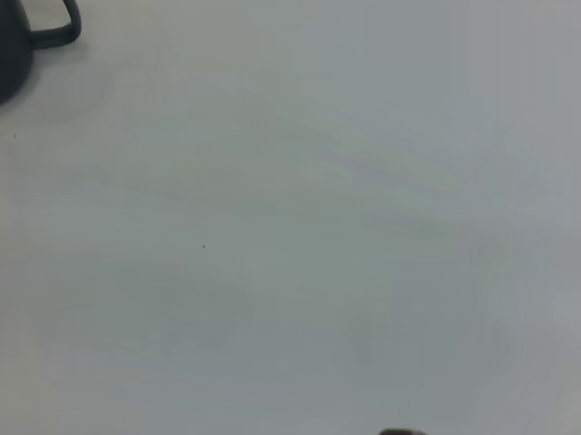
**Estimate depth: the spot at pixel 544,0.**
25.9 in

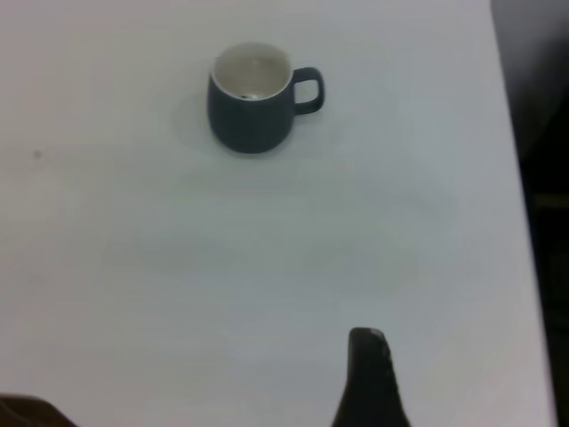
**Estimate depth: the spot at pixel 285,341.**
19.7 in

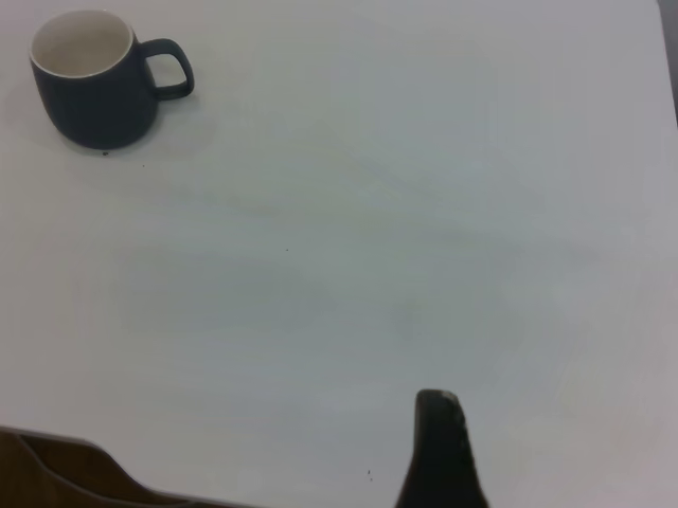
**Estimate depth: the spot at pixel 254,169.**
22.6 in

